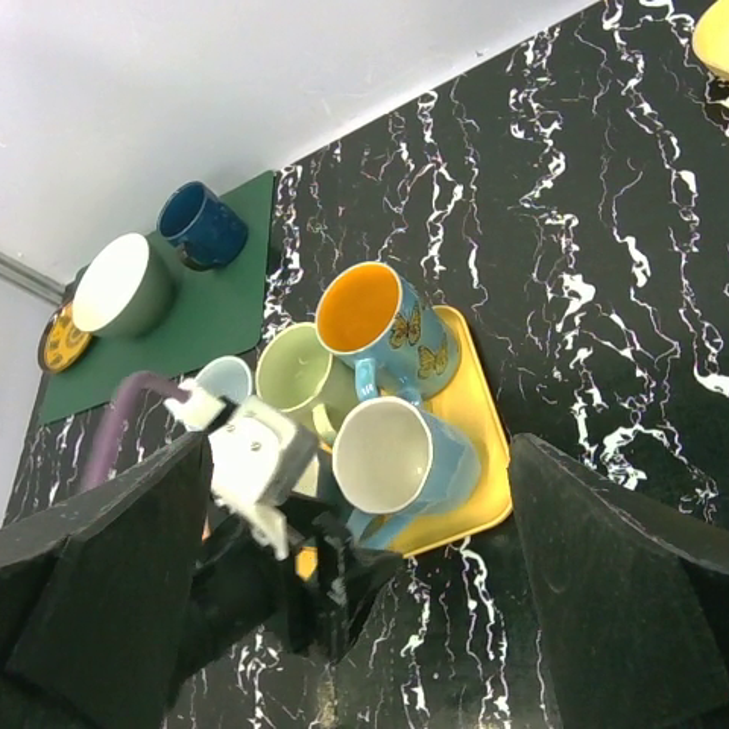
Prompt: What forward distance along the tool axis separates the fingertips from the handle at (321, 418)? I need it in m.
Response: 0.214 m

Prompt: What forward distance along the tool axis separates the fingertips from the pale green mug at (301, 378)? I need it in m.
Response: 0.295 m

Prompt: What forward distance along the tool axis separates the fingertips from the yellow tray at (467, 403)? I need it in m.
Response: 0.235 m

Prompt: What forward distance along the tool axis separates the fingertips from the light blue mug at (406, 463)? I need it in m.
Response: 0.152 m

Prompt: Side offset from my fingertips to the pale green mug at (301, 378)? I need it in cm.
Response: 6.1 cm to the left

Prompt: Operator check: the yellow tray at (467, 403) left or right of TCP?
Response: Right

